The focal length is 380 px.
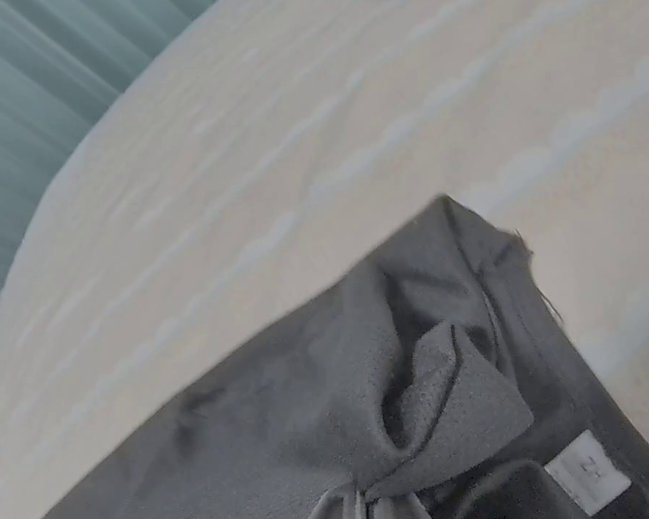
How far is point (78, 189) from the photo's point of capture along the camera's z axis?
2.407 feet

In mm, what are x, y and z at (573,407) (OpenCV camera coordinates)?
(73, 43, 92)

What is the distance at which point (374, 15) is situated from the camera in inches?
11.62

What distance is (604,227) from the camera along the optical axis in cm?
11.5

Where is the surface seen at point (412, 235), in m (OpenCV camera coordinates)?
(0.034, -0.009, 0.145)

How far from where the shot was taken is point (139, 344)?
0.851ft

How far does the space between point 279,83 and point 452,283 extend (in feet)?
0.90

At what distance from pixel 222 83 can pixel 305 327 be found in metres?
0.39

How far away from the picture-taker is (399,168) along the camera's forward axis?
0.19 meters

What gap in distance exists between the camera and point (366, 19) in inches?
11.78

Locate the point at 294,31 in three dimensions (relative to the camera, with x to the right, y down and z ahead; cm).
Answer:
(-3.6, -25.1, 38.4)

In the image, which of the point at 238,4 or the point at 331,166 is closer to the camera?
the point at 331,166

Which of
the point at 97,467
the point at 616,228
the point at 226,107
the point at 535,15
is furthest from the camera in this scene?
the point at 226,107

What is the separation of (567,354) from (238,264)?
0.18m

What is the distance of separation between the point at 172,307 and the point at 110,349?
3.60 inches

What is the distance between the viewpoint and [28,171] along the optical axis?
1452mm

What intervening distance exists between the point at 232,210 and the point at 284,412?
156mm

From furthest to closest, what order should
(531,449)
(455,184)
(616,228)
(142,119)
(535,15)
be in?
(142,119), (535,15), (455,184), (616,228), (531,449)

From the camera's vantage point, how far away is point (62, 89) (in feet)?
4.14

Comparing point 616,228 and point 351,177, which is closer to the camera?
point 616,228

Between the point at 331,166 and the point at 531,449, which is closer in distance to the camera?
the point at 531,449

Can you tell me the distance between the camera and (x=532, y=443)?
0.300 ft

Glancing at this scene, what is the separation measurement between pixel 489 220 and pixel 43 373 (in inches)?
19.22
